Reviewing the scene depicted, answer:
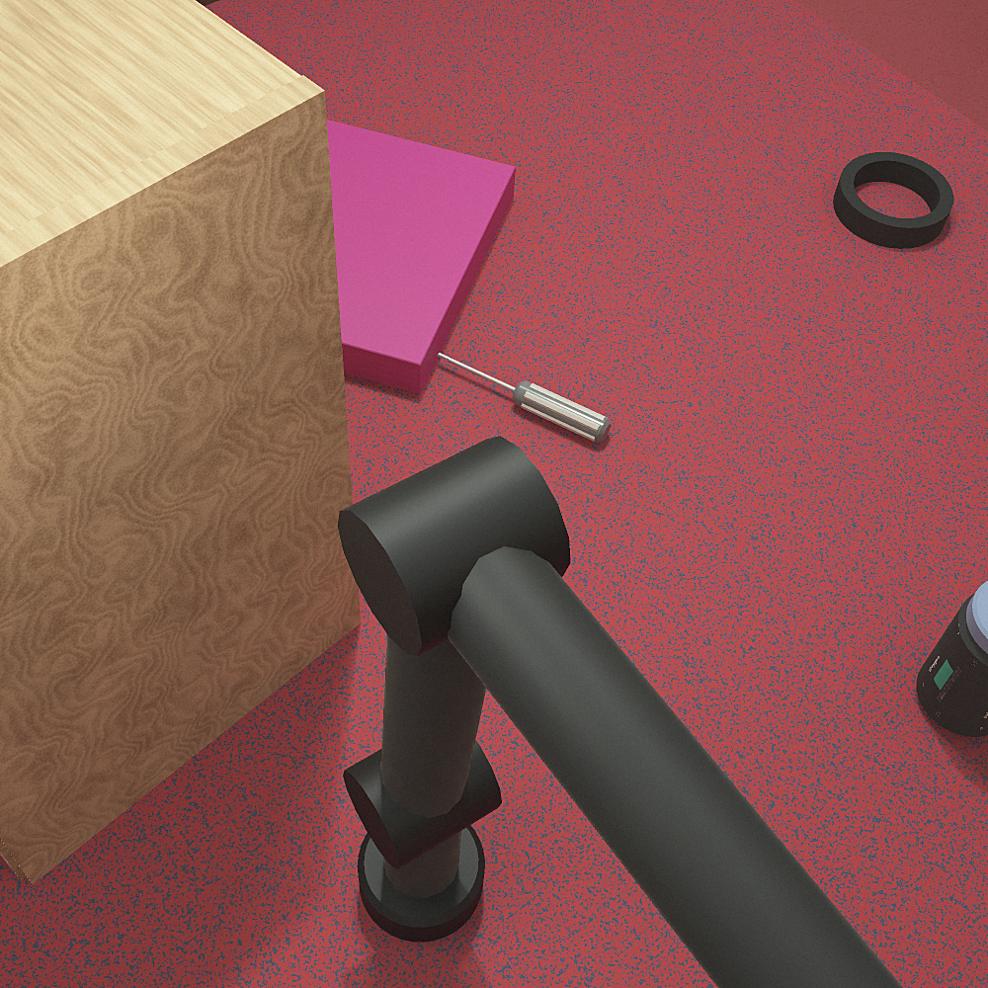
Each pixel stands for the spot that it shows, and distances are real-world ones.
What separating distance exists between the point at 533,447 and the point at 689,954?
1.266 feet

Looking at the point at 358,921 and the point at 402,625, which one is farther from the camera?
the point at 358,921

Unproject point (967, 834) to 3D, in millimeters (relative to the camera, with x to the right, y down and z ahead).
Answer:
(298, 214, 815)

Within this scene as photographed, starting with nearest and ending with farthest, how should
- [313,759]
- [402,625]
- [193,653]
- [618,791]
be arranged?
1. [618,791]
2. [402,625]
3. [193,653]
4. [313,759]

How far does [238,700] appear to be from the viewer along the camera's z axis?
820mm

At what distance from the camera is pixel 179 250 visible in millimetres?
530

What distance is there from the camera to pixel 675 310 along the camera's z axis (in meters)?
1.073

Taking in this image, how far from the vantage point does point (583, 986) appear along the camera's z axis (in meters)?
0.749

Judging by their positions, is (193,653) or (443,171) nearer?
(193,653)

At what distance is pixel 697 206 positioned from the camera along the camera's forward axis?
115.0 centimetres

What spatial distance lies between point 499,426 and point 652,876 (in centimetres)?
61.9

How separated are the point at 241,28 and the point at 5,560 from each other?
2.806ft

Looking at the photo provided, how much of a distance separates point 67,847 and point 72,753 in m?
0.095

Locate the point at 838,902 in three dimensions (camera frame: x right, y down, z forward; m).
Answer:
(0.209, 0.248, 0.786)

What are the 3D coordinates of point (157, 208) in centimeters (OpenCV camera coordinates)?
(-13.1, -11.1, 50.6)

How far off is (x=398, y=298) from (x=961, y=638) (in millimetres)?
488

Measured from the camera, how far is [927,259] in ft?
3.689

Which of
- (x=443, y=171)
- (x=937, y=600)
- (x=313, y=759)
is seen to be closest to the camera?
(x=313, y=759)

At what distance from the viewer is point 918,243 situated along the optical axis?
1129 mm

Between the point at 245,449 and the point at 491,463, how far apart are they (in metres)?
0.243

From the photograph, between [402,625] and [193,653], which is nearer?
[402,625]

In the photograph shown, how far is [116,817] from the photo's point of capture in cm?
79.4

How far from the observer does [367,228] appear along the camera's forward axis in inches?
41.81
